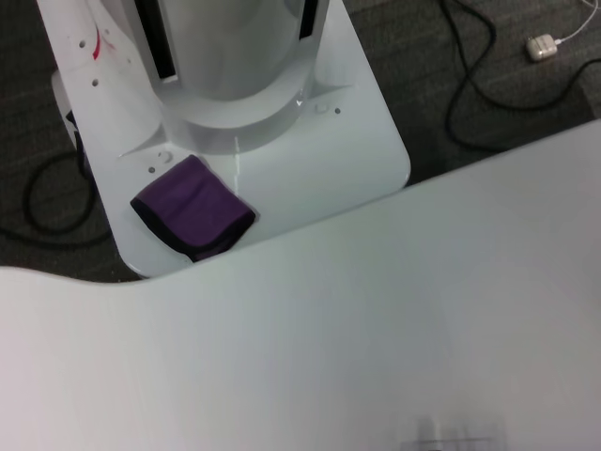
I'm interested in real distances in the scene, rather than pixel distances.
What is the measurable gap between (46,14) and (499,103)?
787mm

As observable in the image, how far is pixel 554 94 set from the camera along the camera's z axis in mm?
1111

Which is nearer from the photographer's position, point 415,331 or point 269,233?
point 415,331

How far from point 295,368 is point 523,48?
1.097 meters

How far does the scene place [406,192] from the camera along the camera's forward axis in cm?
21.8

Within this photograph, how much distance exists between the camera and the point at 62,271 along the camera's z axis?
933mm

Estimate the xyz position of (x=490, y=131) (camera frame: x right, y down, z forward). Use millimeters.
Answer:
(346, -181, 1078)

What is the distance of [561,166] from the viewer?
0.742 feet

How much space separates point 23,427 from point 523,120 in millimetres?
1069

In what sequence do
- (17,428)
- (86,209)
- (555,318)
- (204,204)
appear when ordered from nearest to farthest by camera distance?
(17,428), (555,318), (204,204), (86,209)

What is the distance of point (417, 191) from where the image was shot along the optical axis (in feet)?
0.715

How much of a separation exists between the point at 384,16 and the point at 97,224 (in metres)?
0.660

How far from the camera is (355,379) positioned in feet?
0.658

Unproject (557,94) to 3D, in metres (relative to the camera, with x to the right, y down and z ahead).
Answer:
(0.485, -0.257, 1.111)

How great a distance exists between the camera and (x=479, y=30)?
112.4 centimetres

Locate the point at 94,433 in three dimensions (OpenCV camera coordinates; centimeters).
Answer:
(-7.0, 6.8, 18.9)

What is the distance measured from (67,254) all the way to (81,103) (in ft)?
0.986

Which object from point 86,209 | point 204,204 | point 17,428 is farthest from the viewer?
point 86,209

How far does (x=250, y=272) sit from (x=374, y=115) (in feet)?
2.004

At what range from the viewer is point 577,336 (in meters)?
0.211

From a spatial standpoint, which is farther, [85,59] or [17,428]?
[85,59]

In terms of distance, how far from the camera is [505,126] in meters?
1.084

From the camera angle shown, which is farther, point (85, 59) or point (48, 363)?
point (85, 59)
